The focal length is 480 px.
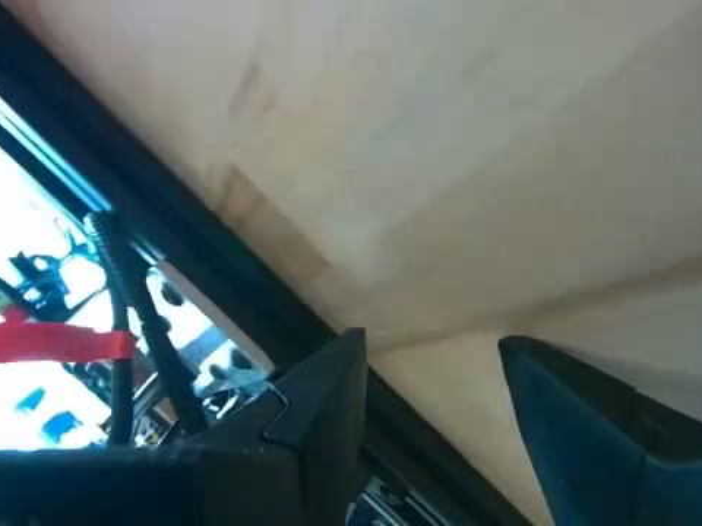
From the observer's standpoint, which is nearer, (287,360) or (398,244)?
(398,244)

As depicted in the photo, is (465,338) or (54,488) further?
(465,338)

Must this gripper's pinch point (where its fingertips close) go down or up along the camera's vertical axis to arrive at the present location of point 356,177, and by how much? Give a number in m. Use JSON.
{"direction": "up", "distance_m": 0.037}

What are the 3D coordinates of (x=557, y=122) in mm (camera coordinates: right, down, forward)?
(27, -19, 60)

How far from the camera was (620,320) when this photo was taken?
7.5cm

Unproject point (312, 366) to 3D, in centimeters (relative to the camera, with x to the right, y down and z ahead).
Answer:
(-0.7, 1.8, 8.6)

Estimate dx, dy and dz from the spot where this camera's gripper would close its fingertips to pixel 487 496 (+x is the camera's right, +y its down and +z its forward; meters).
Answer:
(0.028, 0.063, 0.055)

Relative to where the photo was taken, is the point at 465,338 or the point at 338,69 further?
the point at 465,338

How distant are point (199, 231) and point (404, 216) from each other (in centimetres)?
8.5

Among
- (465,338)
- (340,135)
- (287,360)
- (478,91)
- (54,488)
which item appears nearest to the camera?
(54,488)

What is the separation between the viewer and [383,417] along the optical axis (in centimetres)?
16.0

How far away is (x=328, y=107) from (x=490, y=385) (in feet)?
0.254

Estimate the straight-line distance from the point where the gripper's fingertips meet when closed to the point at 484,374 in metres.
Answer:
0.016

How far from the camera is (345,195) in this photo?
0.326ft

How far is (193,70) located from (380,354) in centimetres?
9.1

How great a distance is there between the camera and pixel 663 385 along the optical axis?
0.079 metres

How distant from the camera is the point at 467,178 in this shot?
0.249ft

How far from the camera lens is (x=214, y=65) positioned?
0.323 ft

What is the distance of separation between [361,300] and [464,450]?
0.070 metres

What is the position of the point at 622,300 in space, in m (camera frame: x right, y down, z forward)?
(0.044, 0.006, 0.073)

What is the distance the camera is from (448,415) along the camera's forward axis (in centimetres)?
14.5

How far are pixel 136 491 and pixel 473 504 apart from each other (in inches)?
6.25

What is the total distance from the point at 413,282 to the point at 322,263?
0.097ft

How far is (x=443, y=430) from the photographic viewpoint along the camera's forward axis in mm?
155

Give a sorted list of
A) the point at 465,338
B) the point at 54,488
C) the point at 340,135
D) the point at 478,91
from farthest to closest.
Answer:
the point at 465,338, the point at 340,135, the point at 478,91, the point at 54,488

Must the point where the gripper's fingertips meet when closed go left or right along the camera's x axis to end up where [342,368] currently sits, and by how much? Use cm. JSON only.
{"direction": "left", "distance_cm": 2.2}

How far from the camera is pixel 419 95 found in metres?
0.071
